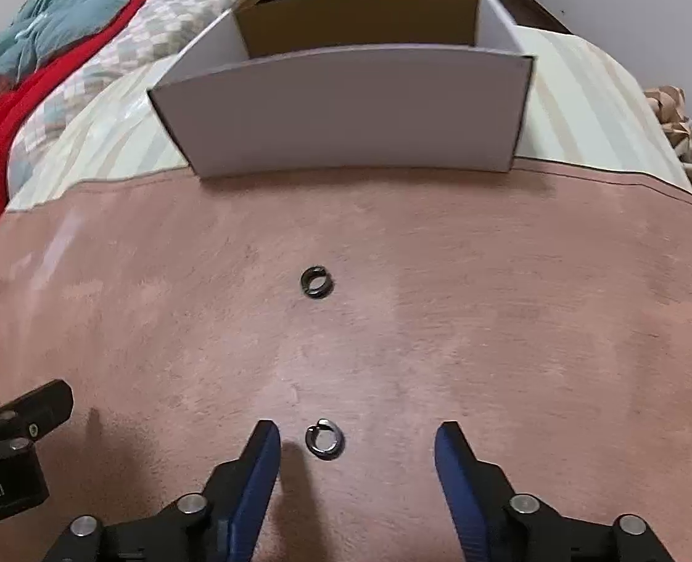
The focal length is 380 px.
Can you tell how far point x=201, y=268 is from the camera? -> Approx. 17.2 centimeters.
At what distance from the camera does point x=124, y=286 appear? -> Approx. 17.5 centimeters.
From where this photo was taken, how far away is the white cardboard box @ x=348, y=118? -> Approx. 16.6 centimeters.
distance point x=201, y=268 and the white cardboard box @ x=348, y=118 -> Approx. 9.8 centimeters.
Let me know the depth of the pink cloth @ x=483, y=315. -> Approx. 13.9 centimeters.
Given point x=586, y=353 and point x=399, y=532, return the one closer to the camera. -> Point x=399, y=532.
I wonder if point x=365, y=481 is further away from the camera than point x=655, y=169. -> No.
